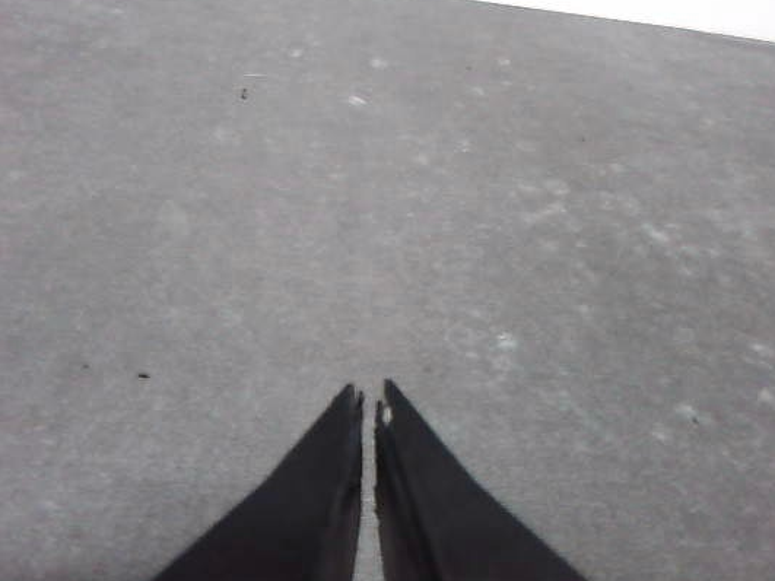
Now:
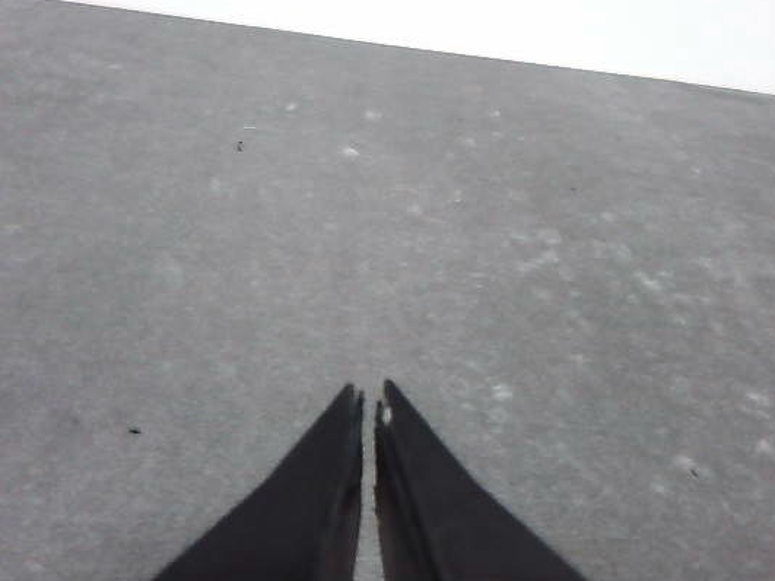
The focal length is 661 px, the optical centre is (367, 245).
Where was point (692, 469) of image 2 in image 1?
[693, 417]
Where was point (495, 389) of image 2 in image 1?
[499, 338]
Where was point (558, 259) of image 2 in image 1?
[565, 210]
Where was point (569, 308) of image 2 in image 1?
[576, 259]
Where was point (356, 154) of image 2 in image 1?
[363, 102]
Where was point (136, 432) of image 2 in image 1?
[145, 377]
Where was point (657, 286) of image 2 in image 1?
[664, 238]
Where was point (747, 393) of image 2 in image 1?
[751, 344]
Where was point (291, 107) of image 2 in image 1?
[296, 54]
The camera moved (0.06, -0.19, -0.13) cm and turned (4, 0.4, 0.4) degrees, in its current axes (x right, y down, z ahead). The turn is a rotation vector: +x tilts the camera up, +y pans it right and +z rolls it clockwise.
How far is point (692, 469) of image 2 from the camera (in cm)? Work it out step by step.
Match in image 1: (693, 417)
Lens distortion: small
Without the rotation = (693, 417) rotated by (-4, -0.4, -0.4) degrees = (695, 464)
Disparity in y = 464 − 469 = -5 px, too small to triangulate
Depth by eye ≈ 27.3 cm
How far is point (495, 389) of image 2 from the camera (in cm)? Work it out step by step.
Match in image 1: (499, 338)
Lens distortion: small
Without the rotation = (499, 338) rotated by (-4, -0.4, -0.4) degrees = (497, 385)
Disparity in y = 385 − 389 = -4 px, too small to triangulate
Depth by eye ≈ 29.5 cm
